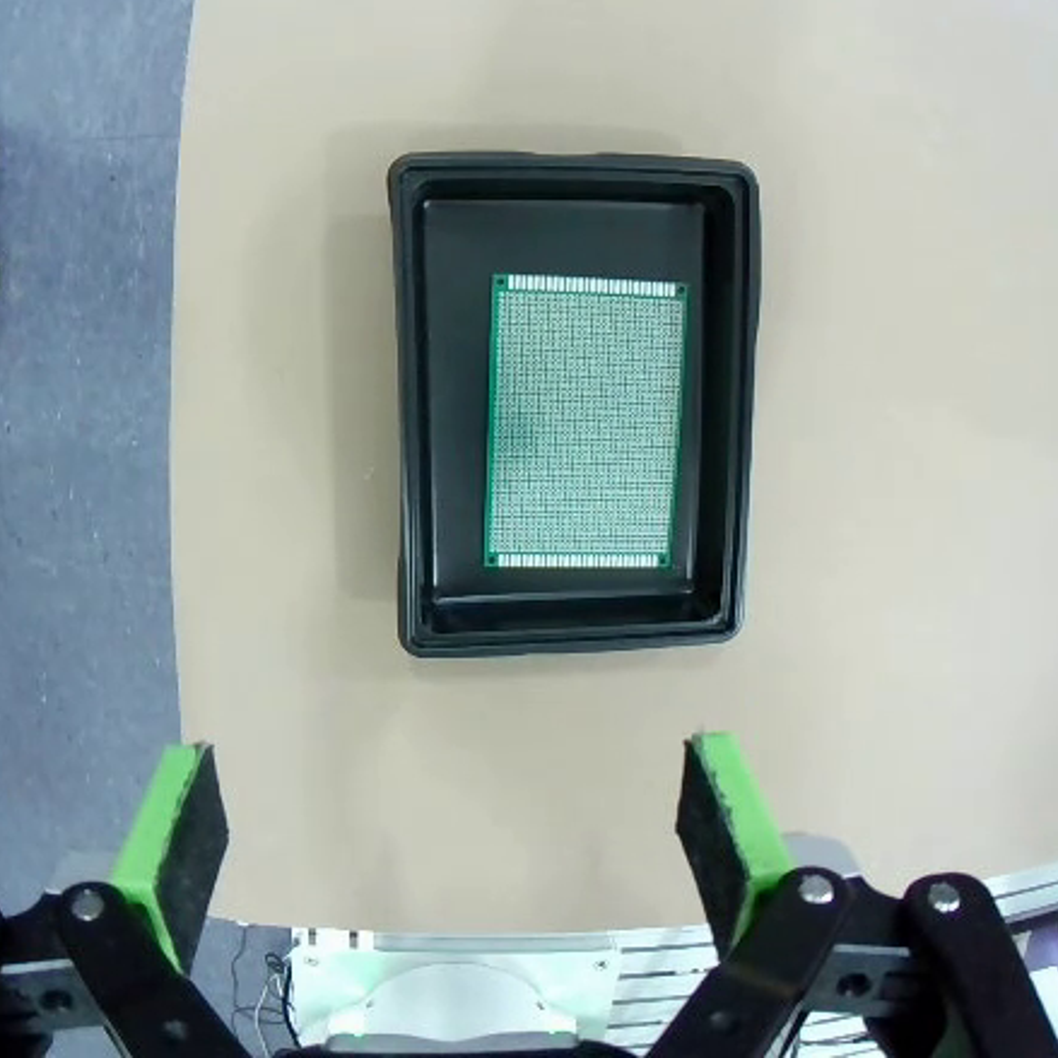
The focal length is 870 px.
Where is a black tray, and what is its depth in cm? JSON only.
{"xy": [475, 215], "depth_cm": 32.7}
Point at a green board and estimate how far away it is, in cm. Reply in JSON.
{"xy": [586, 365], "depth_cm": 34.3}
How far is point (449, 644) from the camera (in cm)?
33.5
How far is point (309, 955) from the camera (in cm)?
55.3
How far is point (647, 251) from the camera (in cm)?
33.3
